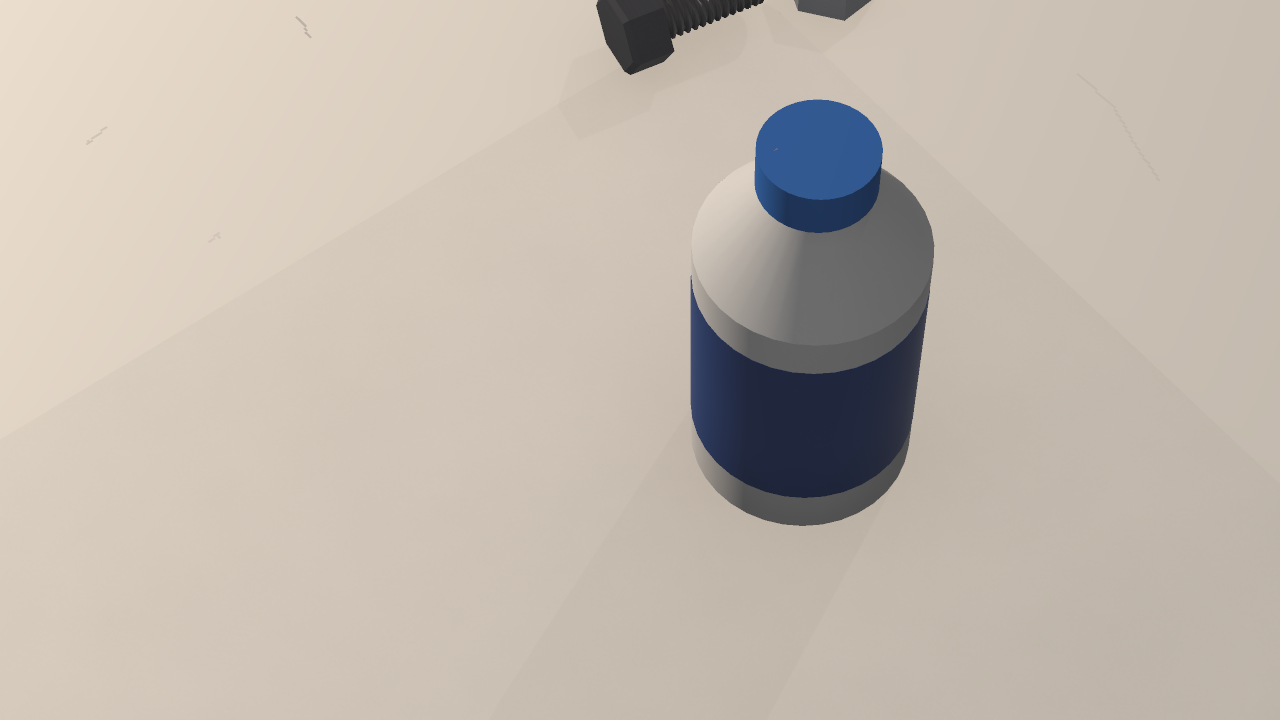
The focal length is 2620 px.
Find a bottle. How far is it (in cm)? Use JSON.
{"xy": [807, 320], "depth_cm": 63.1}
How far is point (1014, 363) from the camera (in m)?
0.73
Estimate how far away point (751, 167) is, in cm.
64.5
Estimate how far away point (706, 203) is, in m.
0.66
